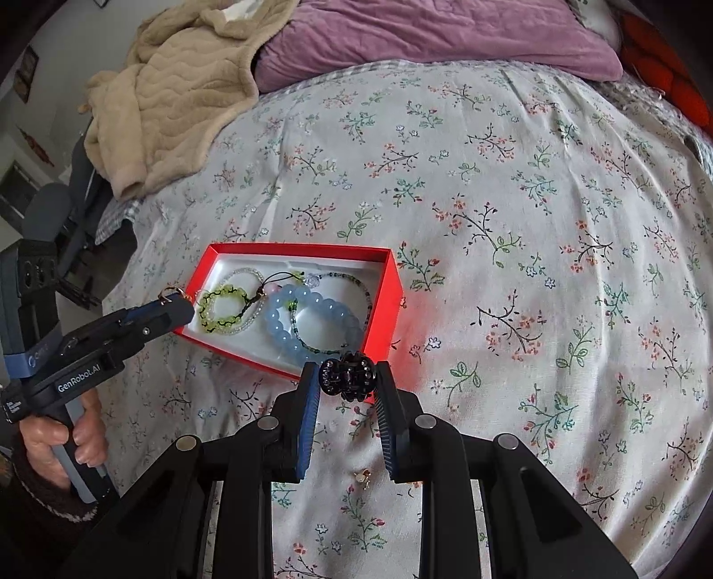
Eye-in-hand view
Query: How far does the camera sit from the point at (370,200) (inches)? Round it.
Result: About 10 inches.
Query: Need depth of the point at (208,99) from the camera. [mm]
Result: About 439 millimeters.
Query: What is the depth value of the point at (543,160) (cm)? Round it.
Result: About 20 centimeters.
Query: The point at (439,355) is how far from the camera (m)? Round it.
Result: About 0.18 meters.
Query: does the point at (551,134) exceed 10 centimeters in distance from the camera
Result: Yep.
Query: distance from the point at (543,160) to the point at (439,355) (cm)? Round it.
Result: About 23 centimeters.
